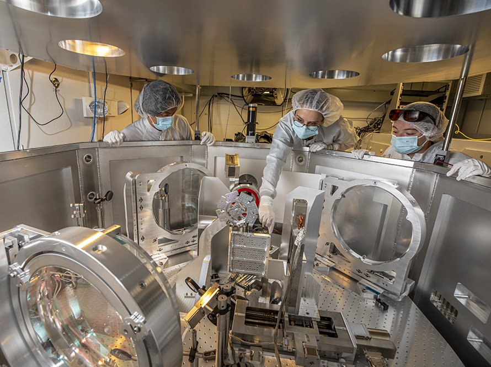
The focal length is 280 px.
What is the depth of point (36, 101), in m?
1.339
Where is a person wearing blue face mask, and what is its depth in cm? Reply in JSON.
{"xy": [302, 133], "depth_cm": 132.3}
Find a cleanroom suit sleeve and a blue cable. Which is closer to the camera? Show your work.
Cleanroom suit sleeve: at (276, 158), depth ~ 130.5 cm
Blue cable: at (95, 102), depth ~ 156.7 cm
Depths: 130.5 < 156.7
Answer: cleanroom suit sleeve
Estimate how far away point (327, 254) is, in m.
1.174
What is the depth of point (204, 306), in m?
0.636
